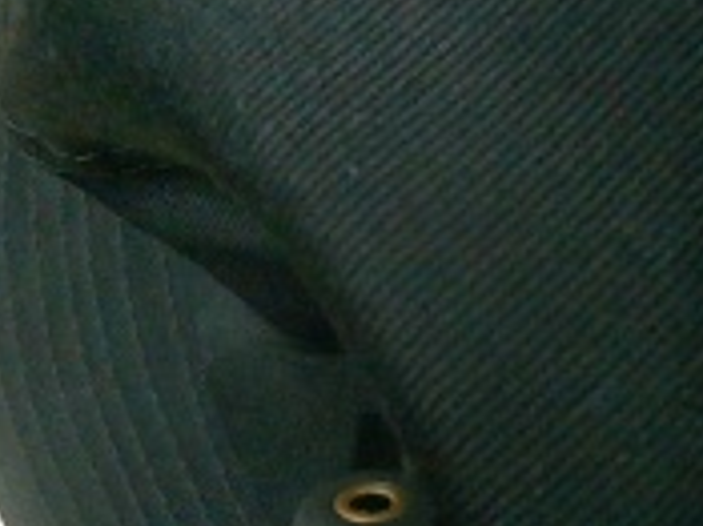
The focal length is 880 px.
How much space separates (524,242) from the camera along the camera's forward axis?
2.55 inches

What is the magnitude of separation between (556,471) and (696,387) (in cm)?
1.2

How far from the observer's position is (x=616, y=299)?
63 mm

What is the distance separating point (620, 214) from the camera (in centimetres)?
6.3

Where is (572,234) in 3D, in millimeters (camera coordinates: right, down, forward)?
(16, -2, 64)

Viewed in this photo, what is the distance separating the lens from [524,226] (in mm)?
65

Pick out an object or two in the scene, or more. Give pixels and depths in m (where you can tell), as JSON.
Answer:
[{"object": "crown", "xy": [572, 250], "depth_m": 0.064}, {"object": "stitched brim", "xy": [66, 431]}]

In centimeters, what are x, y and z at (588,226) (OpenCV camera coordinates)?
(1.7, -0.3, 6.3)

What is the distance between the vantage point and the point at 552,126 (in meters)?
0.06

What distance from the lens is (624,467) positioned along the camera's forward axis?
0.06 m

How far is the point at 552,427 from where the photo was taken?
0.06m

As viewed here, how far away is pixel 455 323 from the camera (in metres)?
0.07
